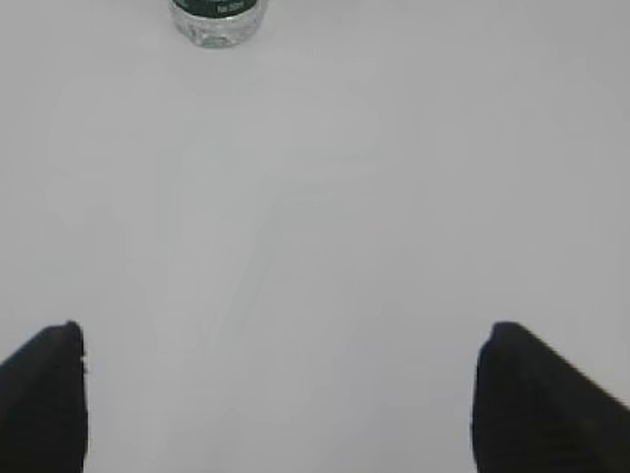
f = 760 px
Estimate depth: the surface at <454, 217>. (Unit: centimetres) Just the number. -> 41.9
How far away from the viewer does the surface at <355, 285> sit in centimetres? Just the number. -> 39.0
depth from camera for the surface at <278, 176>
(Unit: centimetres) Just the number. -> 42.7
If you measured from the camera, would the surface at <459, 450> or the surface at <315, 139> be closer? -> surface at <459, 450>
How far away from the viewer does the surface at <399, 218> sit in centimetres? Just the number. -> 41.6
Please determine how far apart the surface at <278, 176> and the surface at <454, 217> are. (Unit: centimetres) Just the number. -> 10.0
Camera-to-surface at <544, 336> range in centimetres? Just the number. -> 38.1
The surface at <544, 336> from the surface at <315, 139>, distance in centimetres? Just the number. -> 16.6
